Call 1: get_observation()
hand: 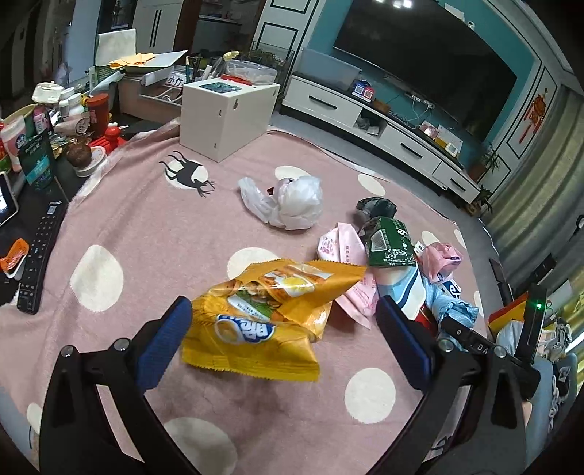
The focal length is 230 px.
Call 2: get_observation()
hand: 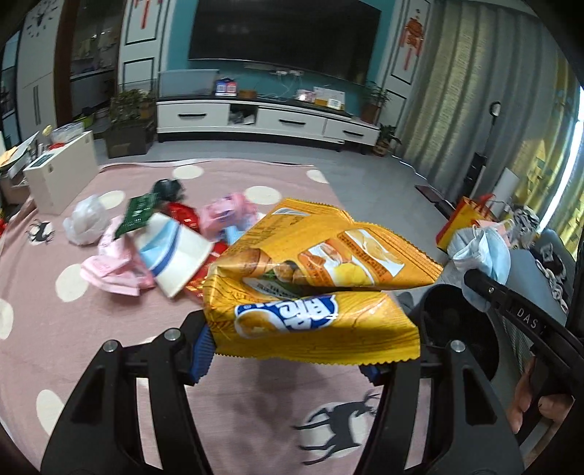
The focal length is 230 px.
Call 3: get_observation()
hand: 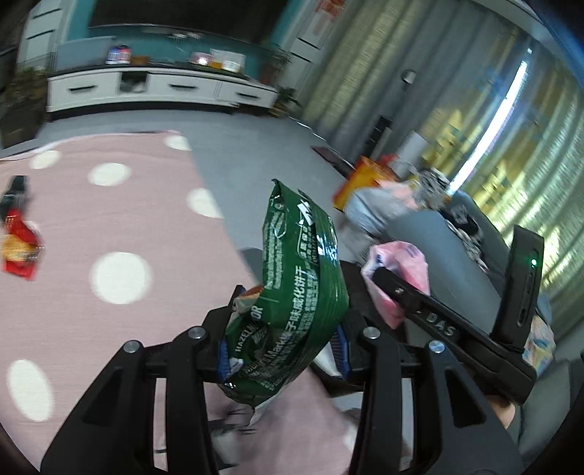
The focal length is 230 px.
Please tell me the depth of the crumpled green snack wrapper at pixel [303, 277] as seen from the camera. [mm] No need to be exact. Around 81mm.
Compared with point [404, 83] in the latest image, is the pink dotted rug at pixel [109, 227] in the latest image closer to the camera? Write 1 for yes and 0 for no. 1
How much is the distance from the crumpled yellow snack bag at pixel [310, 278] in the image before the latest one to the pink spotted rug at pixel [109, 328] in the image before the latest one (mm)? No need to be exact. Around 249mm.
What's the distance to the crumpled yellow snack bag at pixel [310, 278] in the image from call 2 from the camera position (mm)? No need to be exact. Around 82mm.
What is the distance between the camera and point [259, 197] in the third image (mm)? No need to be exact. Around 1103mm.
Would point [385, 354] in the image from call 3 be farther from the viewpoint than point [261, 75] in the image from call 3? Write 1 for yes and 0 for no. 0
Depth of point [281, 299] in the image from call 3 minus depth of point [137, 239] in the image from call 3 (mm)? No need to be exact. Around -165mm.
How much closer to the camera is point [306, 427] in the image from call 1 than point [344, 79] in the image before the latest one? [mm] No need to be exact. 1561mm.
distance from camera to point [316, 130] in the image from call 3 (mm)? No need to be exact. Around 2334mm.
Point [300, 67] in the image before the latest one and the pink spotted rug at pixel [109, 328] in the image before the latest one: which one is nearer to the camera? The pink spotted rug at pixel [109, 328] in the image before the latest one.
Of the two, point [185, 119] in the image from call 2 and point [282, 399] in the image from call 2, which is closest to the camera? Point [282, 399] in the image from call 2.
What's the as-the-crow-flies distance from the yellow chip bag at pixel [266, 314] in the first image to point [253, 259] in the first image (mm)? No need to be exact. Around 115mm.
